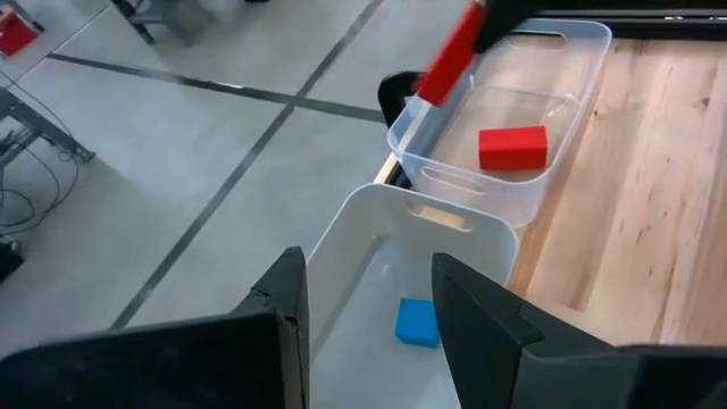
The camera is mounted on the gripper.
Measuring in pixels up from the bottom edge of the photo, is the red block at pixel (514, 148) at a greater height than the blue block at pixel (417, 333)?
yes

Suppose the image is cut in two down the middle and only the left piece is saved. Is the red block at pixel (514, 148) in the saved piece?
no

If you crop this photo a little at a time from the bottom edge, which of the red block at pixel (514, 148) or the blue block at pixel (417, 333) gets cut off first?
the blue block

